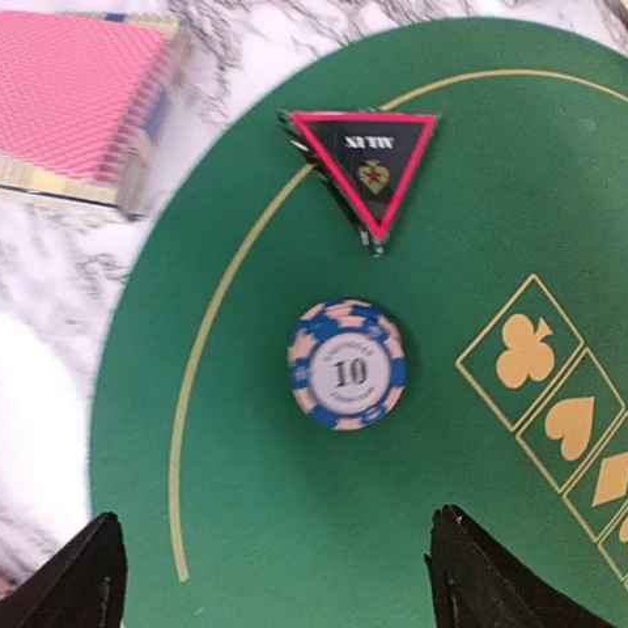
In this wrist-cam shot, is the chip @ x=344, y=352 on the left or the right side of the fingers?
right

Determine the axial distance between the fingertips and the chip @ x=344, y=352. (in inches)
2.8

